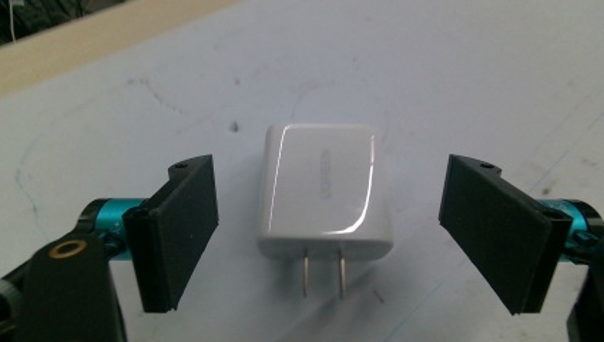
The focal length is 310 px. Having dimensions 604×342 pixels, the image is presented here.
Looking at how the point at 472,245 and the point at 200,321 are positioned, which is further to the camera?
the point at 200,321

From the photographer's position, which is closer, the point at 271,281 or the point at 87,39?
the point at 271,281

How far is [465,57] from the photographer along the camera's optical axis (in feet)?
0.603

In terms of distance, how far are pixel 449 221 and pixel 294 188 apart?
2.03 inches

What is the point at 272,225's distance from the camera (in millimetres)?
101

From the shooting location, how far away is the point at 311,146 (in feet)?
0.384

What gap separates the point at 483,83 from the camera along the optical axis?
17.3 centimetres

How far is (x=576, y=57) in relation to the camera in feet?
0.606

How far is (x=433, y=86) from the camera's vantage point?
17.1 cm

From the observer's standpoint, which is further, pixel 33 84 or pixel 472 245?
pixel 33 84

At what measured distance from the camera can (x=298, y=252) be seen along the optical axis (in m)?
0.109

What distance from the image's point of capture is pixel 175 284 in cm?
7.3

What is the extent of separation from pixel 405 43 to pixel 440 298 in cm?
14.7

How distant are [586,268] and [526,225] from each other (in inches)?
2.50

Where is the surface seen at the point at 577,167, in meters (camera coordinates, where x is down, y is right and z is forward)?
(-0.002, 0.130, 0.145)

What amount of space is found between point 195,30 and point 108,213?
15.5 centimetres

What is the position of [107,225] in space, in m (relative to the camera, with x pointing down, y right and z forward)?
(0.014, -0.048, 0.076)
